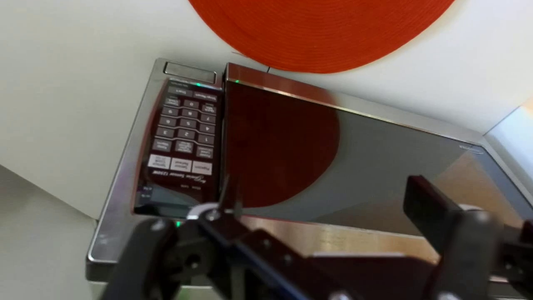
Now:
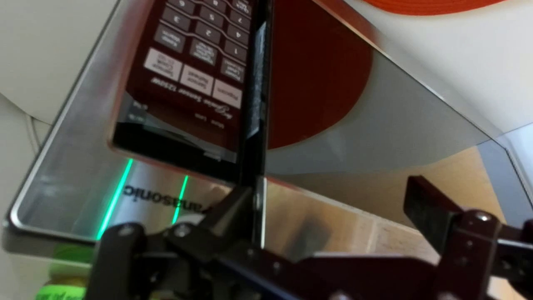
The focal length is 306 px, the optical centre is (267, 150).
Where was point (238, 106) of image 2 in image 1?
[210, 174]
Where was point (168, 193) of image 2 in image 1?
hidden
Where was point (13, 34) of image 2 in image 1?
[78, 163]
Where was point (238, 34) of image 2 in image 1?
[207, 128]
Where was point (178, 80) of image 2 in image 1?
[169, 168]
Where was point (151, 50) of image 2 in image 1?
[151, 155]
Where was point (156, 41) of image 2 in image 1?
[153, 149]
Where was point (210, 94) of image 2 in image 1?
[190, 171]
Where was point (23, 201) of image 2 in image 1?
[92, 248]
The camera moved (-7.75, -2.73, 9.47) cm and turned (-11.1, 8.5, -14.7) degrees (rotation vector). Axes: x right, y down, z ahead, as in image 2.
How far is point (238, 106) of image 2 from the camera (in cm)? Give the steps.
In image 1: (210, 174)
Lens distortion: small
Corrected for the turn = (210, 174) rotated by (11.1, -8.5, 14.7) degrees = (164, 93)
Parallax in x = 164 - 238 = -74 px
Pixels from centre = 164 - 267 = -103 px
Depth = (focal length * move right - pixels from centre * move ahead) / parallax = (306 * (-7.75) - (-103) * 9.47) / (-74) = (-2371.5 - (-975.41)) / (-74) = -1396.09 / (-74) = 18.9 cm
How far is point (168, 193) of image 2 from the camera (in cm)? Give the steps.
In image 1: hidden, so can't triangulate
Estimated depth ~ 14.5 cm
